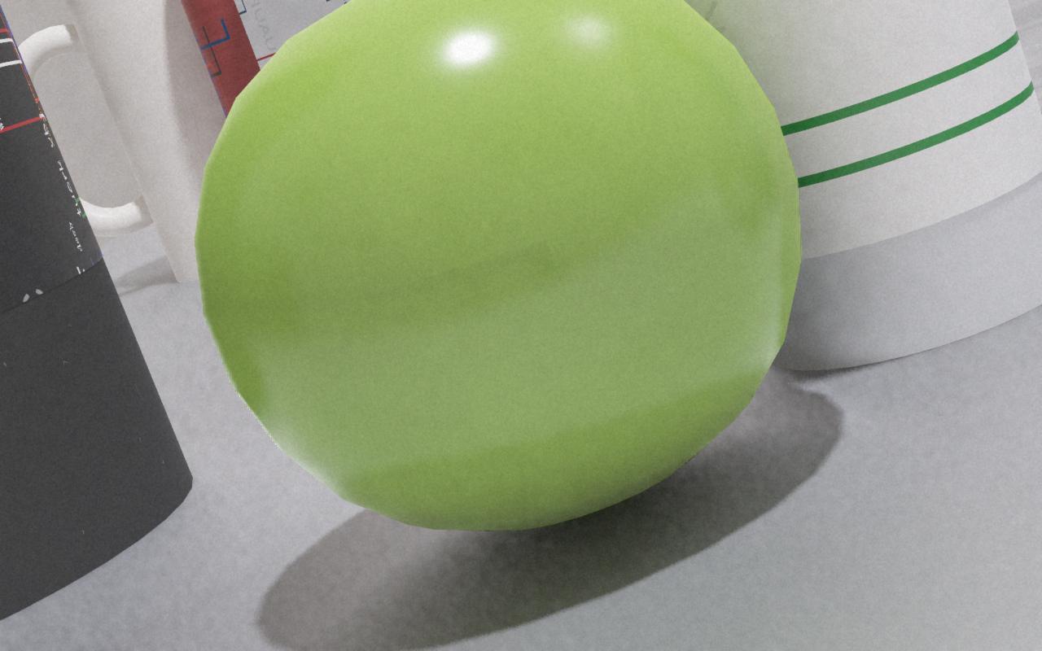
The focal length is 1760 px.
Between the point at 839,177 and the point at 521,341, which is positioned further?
the point at 839,177

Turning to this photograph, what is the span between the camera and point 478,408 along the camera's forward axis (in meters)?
0.176

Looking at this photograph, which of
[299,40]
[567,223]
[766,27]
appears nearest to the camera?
[567,223]

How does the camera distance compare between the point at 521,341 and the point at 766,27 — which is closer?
the point at 521,341

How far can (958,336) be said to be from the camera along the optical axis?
0.219m

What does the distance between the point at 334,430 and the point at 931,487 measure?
0.200 ft

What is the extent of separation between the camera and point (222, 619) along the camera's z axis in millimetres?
214

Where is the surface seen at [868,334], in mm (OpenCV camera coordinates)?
(43, 1, 221)

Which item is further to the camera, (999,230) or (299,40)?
(999,230)

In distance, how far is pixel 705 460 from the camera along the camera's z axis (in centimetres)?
20.8

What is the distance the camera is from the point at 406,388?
0.176 meters

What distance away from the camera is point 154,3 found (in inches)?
22.06

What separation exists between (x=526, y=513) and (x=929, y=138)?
7.0 cm

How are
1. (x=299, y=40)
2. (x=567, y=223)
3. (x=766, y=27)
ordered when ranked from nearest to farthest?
(x=567, y=223)
(x=299, y=40)
(x=766, y=27)

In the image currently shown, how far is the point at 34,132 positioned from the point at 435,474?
0.119 metres

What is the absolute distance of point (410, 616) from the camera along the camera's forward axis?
0.191 meters

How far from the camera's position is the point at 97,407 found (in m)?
0.266

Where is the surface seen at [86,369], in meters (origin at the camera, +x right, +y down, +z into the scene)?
(-0.065, 0.007, 0.266)

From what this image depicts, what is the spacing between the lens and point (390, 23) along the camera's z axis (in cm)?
18.2

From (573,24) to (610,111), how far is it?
0.011 metres

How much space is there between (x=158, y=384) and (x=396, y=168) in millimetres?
245

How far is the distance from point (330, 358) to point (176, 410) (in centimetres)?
19.4

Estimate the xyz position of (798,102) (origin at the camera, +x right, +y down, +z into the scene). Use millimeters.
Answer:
(34, -27, 215)
